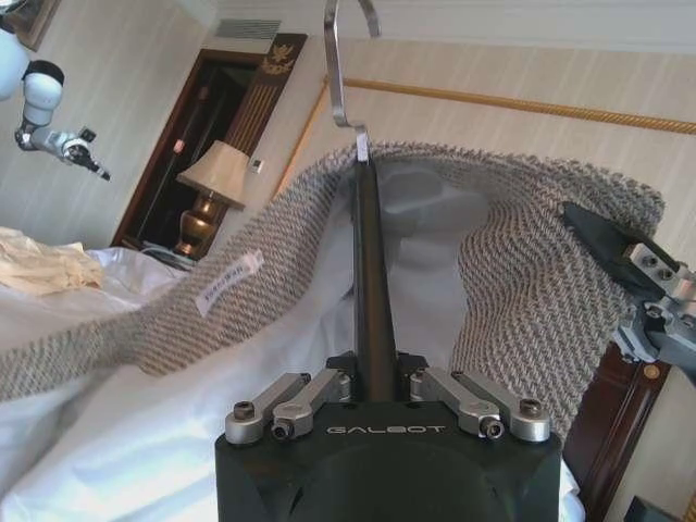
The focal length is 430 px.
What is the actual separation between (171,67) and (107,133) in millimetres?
747

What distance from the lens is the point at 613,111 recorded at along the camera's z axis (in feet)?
5.861

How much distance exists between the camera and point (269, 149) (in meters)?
2.823

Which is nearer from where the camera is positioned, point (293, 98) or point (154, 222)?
point (293, 98)

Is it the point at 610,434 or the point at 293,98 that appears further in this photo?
the point at 293,98

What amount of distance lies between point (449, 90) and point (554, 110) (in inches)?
21.46

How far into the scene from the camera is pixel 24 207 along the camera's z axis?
118.87 inches

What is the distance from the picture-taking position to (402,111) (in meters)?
2.338

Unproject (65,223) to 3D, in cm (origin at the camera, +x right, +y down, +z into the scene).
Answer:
(-218.6, -33.4, 325.3)

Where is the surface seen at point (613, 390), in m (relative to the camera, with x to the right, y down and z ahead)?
(0.932, 0.440, 1.510)

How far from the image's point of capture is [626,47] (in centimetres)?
181.9

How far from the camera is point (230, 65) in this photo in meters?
3.392

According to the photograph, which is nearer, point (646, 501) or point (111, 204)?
point (646, 501)

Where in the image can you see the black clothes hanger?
(372, 285)

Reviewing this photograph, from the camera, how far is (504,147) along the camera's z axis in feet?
6.567

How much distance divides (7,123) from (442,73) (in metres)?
2.806

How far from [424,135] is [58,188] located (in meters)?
2.708

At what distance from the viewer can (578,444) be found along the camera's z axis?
60.22 inches
